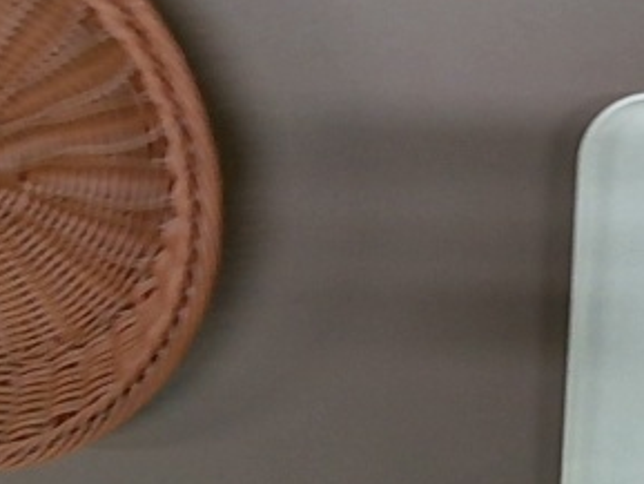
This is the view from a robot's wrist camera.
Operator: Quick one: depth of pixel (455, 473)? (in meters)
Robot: Roughly 0.477 meters
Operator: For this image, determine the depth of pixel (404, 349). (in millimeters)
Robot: Roughly 460 millimeters
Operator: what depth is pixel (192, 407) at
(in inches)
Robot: Roughly 19.4 inches
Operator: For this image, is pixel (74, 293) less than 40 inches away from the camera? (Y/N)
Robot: Y
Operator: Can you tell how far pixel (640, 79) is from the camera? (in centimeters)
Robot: Roughly 39.8 centimeters
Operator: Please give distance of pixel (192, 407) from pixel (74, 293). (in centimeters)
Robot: Roughly 8.8 centimeters
